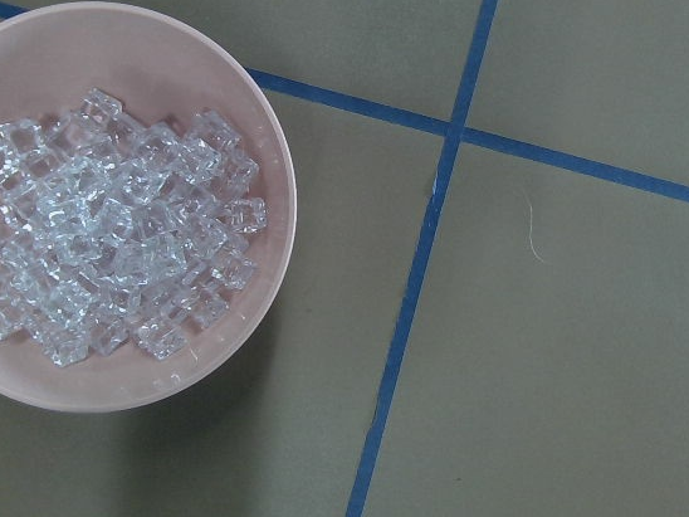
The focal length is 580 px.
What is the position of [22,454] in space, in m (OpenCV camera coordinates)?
(-0.208, 0.127, 0.381)

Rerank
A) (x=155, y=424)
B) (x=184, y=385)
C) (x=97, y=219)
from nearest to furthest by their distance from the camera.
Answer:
(x=184, y=385)
(x=97, y=219)
(x=155, y=424)

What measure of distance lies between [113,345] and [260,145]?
0.475 ft

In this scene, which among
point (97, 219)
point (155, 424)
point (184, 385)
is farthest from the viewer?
point (155, 424)

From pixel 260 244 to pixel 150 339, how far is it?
0.084 meters

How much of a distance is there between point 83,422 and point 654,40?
454mm

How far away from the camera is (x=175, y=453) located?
382 millimetres

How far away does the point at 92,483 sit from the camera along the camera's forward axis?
381 millimetres

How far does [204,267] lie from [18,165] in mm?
121

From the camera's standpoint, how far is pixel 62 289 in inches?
12.88

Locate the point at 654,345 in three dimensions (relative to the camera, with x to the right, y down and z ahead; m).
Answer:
(0.206, 0.058, 0.384)

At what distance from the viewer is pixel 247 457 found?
1.254 feet

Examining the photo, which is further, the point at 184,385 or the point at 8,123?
the point at 8,123

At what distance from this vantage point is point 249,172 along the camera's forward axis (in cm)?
34.9

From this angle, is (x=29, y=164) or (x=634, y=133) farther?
(x=634, y=133)

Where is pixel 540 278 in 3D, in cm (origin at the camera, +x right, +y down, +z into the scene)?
(13.0, 1.3, 38.4)

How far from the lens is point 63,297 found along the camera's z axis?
32.8cm

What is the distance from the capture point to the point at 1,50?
0.297 meters

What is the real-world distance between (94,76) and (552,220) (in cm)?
29.8

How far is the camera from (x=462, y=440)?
384 mm

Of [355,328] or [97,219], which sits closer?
[97,219]

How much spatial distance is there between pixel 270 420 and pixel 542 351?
0.184 m

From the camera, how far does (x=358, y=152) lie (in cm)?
38.2
